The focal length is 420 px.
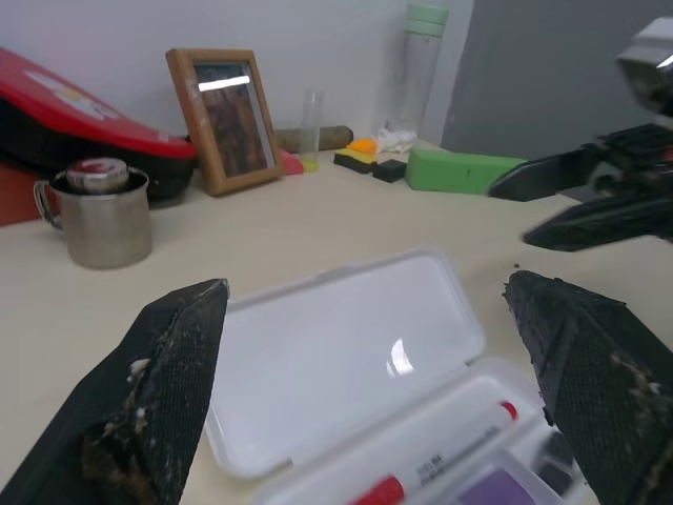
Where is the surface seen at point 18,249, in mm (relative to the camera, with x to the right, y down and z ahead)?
(-297, -5, 380)

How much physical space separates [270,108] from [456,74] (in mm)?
495

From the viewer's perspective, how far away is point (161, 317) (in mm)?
74

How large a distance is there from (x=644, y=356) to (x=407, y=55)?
0.844m

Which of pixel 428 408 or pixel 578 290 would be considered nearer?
pixel 578 290

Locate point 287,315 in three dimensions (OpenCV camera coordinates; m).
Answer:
(-0.031, 0.036, 0.249)

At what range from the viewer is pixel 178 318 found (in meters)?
0.074

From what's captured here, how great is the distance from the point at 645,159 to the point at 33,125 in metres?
0.457

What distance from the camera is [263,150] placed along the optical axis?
60.6 centimetres

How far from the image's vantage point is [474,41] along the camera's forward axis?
92.6cm

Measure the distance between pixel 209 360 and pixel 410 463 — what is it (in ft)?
0.595

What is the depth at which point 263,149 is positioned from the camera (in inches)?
23.85

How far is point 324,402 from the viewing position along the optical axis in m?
0.239

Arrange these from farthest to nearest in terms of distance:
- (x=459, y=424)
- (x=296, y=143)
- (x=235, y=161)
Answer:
(x=296, y=143) > (x=235, y=161) > (x=459, y=424)

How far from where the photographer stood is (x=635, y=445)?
0.202 ft

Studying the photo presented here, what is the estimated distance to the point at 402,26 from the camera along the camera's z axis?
0.808 m

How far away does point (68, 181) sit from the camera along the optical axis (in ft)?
1.139

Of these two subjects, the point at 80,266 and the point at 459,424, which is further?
the point at 80,266

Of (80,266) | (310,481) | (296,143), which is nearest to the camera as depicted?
(310,481)

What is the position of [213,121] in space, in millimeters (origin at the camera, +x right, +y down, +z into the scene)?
(-163, -175, 540)

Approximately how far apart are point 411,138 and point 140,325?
0.817 meters

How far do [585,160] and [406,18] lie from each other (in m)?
0.629
